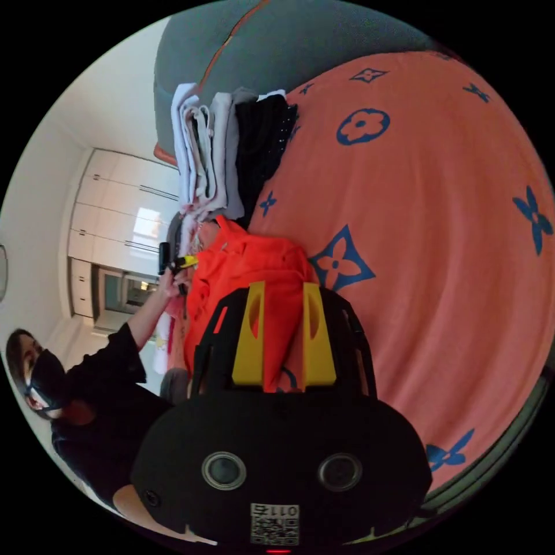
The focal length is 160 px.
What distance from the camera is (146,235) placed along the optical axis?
191.4 cm

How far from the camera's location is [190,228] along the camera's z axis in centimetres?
98.9

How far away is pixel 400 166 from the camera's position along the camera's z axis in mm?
95

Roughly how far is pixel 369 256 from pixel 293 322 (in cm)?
9.6

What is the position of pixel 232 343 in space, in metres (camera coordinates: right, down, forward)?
(-0.020, 0.029, 0.074)

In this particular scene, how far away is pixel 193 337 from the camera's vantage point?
0.499m

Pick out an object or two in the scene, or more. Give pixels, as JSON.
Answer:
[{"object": "orange patterned bedspread", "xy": [433, 230]}, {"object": "shirt", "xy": [248, 272]}]

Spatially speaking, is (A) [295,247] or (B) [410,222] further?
(A) [295,247]

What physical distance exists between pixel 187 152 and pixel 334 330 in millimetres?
323

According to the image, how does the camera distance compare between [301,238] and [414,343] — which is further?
[301,238]

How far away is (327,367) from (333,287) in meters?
0.090

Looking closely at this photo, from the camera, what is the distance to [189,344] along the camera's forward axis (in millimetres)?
522

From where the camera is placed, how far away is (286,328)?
0.163m

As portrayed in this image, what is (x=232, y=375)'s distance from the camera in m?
0.061

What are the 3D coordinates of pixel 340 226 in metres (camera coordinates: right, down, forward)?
(0.063, -0.055, 0.144)

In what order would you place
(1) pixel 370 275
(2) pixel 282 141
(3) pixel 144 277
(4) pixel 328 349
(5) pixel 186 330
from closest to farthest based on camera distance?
(4) pixel 328 349 → (1) pixel 370 275 → (2) pixel 282 141 → (5) pixel 186 330 → (3) pixel 144 277

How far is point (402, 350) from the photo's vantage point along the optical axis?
0.274 feet

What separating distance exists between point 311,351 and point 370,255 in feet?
0.304
